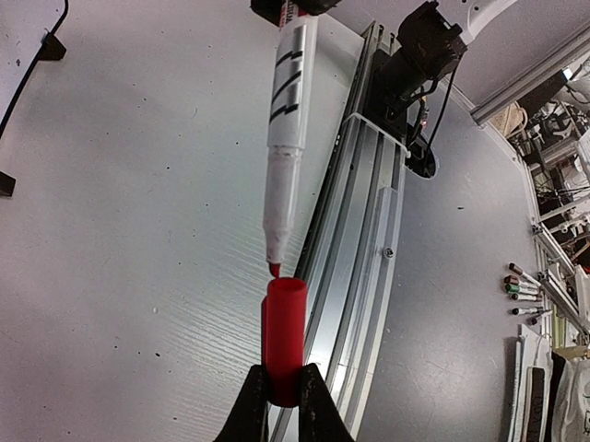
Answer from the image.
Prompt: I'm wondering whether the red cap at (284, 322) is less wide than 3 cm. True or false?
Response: true

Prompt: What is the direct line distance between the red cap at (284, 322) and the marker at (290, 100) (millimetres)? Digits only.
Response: 58

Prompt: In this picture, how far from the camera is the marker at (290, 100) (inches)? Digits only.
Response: 2.9

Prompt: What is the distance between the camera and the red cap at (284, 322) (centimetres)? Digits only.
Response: 8.3

